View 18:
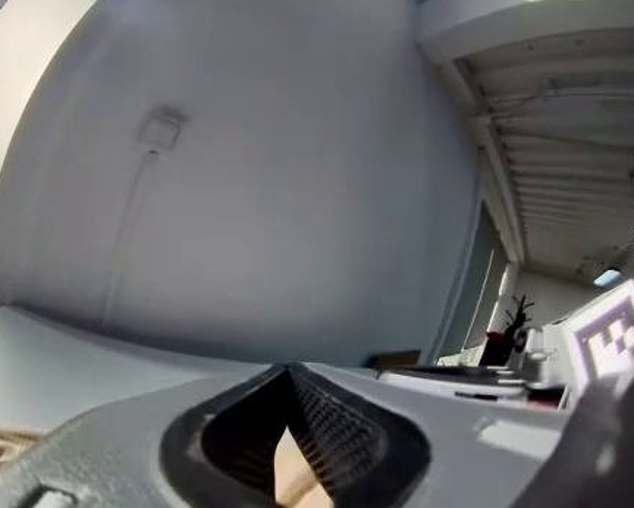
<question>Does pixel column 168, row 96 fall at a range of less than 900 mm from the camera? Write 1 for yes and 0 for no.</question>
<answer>1</answer>
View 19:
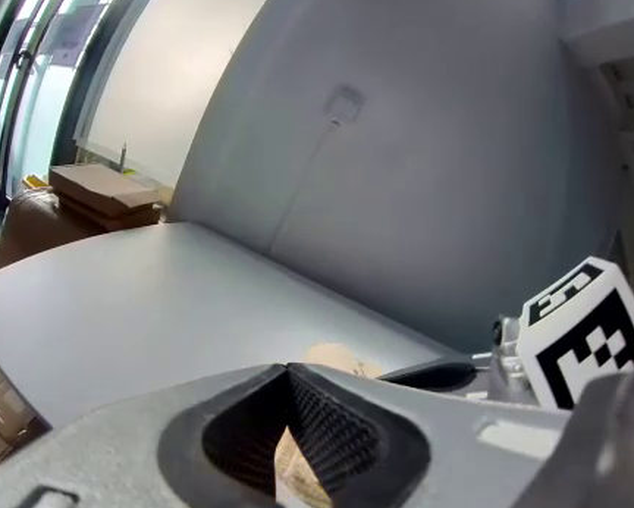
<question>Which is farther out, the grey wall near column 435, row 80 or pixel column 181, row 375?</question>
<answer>grey wall near column 435, row 80</answer>
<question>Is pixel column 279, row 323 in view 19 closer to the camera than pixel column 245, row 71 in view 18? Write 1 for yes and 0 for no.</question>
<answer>1</answer>
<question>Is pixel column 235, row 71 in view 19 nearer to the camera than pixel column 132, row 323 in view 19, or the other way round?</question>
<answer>pixel column 132, row 323 in view 19</answer>
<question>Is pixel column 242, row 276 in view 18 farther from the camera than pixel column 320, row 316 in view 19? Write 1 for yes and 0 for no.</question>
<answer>1</answer>
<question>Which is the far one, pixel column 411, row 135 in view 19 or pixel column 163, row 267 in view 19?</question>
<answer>pixel column 411, row 135 in view 19</answer>
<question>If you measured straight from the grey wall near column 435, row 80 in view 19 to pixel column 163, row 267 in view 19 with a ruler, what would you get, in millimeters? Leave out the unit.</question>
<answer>934</answer>
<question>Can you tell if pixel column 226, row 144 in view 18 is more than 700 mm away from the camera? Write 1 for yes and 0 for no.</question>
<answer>0</answer>
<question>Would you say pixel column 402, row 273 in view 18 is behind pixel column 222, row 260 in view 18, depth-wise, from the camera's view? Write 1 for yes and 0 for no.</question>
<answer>1</answer>
